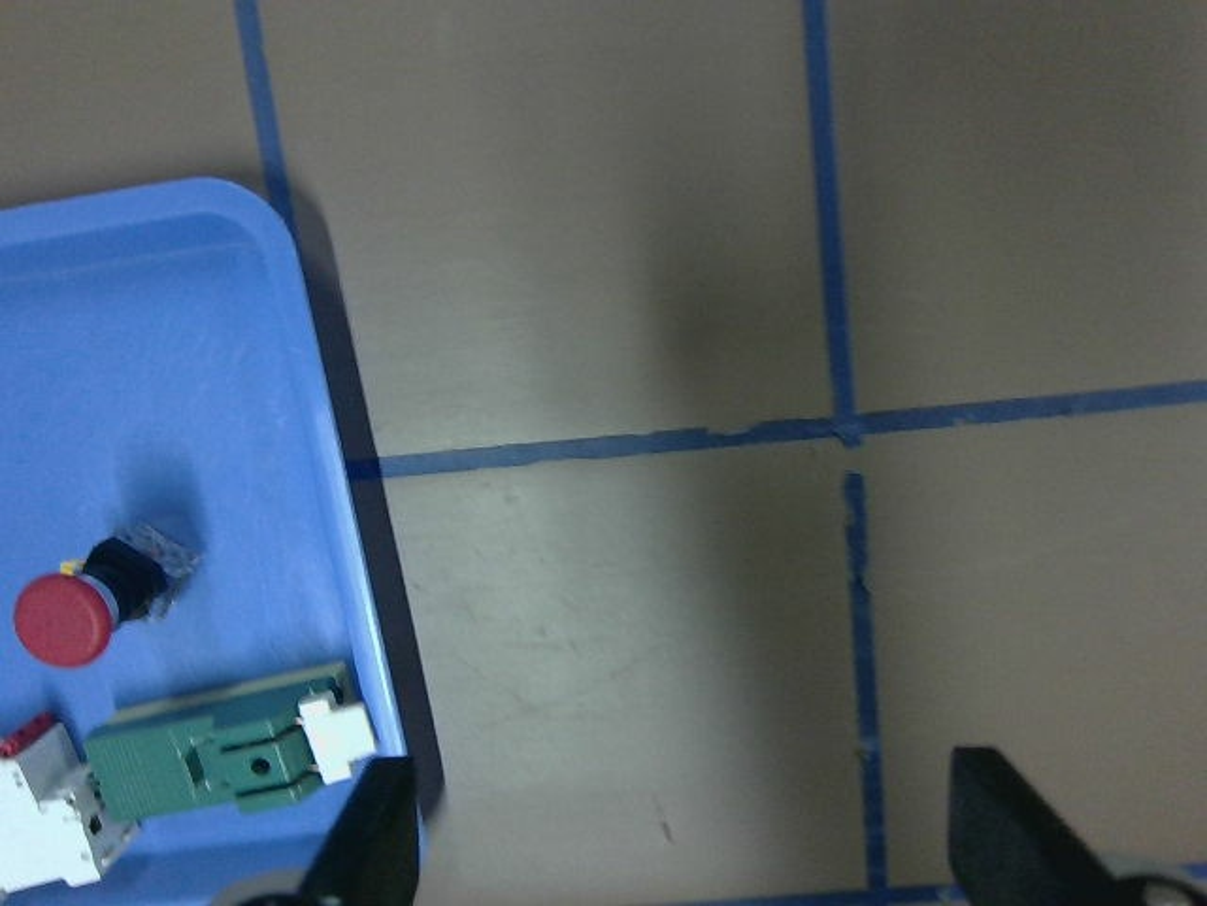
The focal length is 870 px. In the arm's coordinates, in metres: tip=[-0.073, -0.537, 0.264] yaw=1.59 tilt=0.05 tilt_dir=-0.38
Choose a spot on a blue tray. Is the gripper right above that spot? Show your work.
Blue tray: at (165, 404)
Spot straight below the gripper: (649, 494)
Gap right in the picture ≈ -0.222 m
Gap up in the picture ≈ 0.047 m
Picture right, in the arm's axes = (cos(yaw), sin(yaw)) = (cos(1.59), sin(1.59)) = (-0.019, 1.000)
Picture up, in the arm's axes = (-sin(yaw), cos(yaw)) = (-1.000, -0.019)
Move = gap right × picture right + gap up × picture up = -0.222 × (-0.019, 1.000) + 0.047 × (-1.000, -0.019) = (-0.043, -0.223) m
Target = tip + move = (-0.073, -0.537) + (-0.043, -0.223) = (-0.116, -0.760) m
Distance to move = √((-0.043)² + (-0.223)²) = 0.227 m
Lined up (within 0.02 m)? 0.227 ≥ 0.02, so no
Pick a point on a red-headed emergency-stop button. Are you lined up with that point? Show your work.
Red-headed emergency-stop button: at (65, 618)
Spot straight below the gripper: (649, 494)
Gap right in the picture ≈ -0.234 m
Gap up in the picture ≈ -0.031 m
Picture right, in the arm's axes = (cos(yaw), sin(yaw)) = (cos(1.59), sin(1.59)) = (-0.019, 1.000)
Picture up, in the arm's axes = (-sin(yaw), cos(yaw)) = (-1.000, -0.019)
Move = gap right × picture right + gap up × picture up = -0.234 × (-0.019, 1.000) + (-0.031) × (-1.000, -0.019) = (0.035, -0.233) m
Target = tip + move = (-0.073, -0.537) + (0.035, -0.233) = (-0.038, -0.770) m
Distance to move = √(0.035² + (-0.233)²) = 0.236 m
Lined up (within 0.02 m)? 0.236 ≥ 0.02, so no
